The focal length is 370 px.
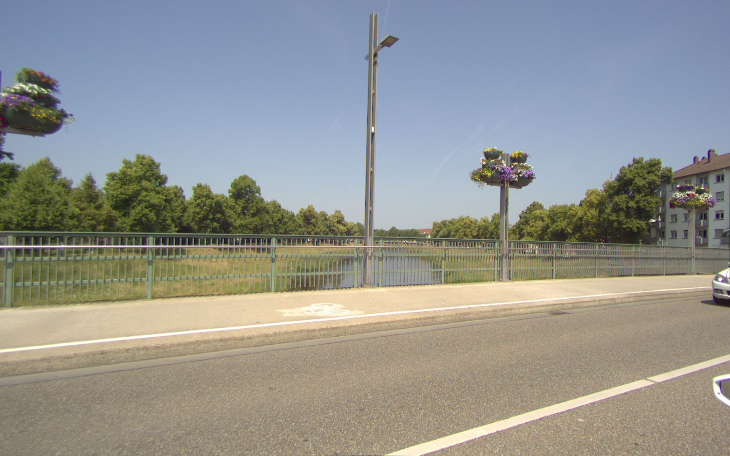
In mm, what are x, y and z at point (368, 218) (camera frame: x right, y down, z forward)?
(21, -311, 9810)

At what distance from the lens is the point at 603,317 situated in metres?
7.22

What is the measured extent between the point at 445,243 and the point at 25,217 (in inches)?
1753

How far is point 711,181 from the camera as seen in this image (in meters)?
60.3

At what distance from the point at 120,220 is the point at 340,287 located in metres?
59.2

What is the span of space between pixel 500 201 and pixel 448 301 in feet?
17.5

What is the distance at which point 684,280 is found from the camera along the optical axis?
42.9 feet

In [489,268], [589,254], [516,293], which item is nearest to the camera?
[516,293]

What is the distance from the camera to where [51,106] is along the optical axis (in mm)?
6679

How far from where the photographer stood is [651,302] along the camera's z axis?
29.8ft

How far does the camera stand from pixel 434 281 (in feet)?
35.5

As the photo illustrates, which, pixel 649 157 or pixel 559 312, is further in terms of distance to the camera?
pixel 649 157

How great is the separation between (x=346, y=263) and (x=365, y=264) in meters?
0.64

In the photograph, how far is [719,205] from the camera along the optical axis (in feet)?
193

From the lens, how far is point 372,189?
998 centimetres

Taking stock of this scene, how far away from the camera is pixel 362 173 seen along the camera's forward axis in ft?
32.2

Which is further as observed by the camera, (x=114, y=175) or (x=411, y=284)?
(x=114, y=175)

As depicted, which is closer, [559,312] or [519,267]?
[559,312]

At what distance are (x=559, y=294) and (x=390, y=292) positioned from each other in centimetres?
412

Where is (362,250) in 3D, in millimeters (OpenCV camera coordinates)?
(-133, 509, 9797)

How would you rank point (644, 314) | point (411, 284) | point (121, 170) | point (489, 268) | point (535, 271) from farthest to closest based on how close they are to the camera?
1. point (121, 170)
2. point (535, 271)
3. point (489, 268)
4. point (411, 284)
5. point (644, 314)

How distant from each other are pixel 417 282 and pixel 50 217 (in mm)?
43751

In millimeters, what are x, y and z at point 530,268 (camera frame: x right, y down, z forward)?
(5541, 1225, 12781)
